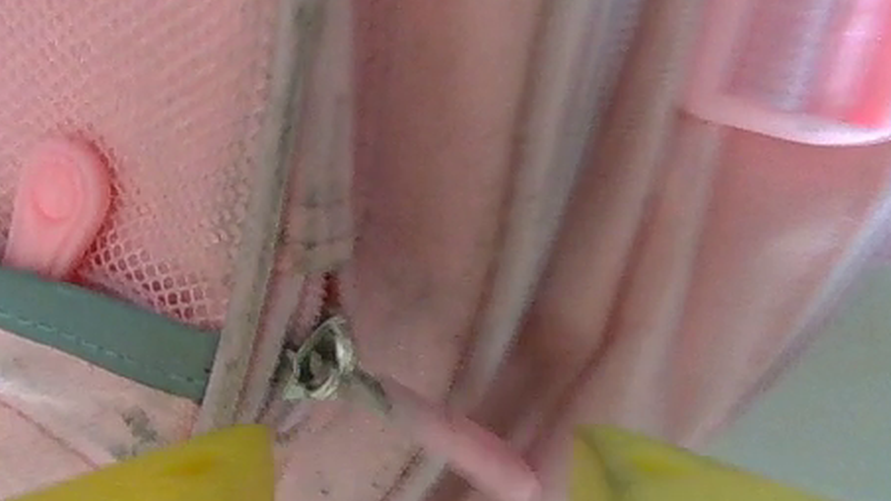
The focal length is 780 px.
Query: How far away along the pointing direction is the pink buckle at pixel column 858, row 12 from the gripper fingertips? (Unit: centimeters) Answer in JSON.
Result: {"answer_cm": 3.3}
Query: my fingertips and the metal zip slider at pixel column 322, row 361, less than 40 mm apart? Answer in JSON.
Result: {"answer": true}
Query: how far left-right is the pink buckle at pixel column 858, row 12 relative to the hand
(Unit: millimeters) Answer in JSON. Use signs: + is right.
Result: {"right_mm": 57}
